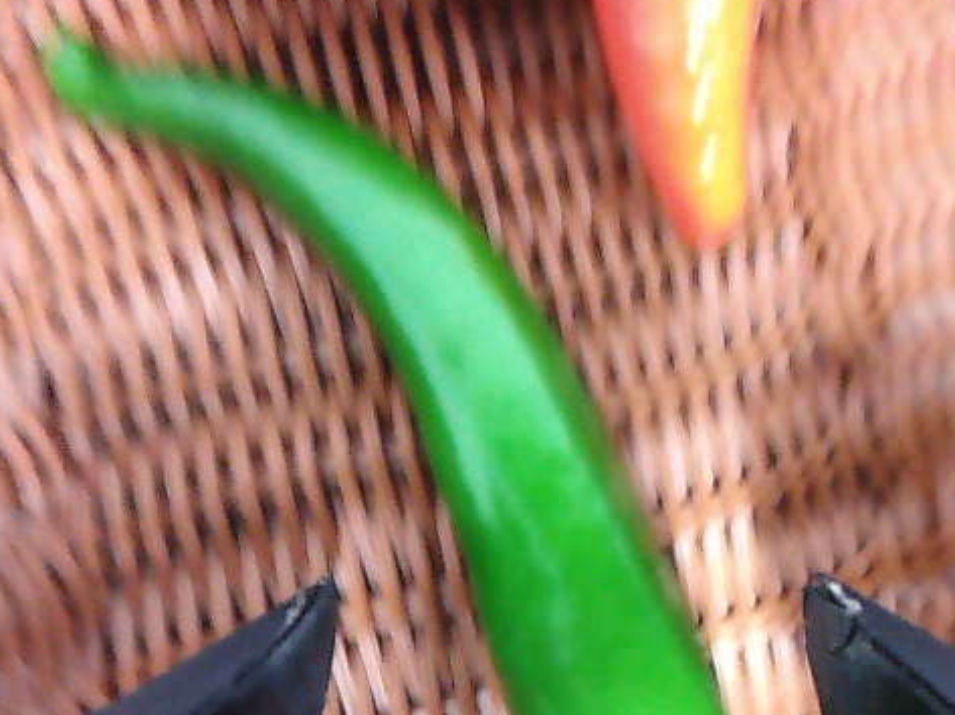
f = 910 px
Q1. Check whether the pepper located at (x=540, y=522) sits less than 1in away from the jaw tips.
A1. yes

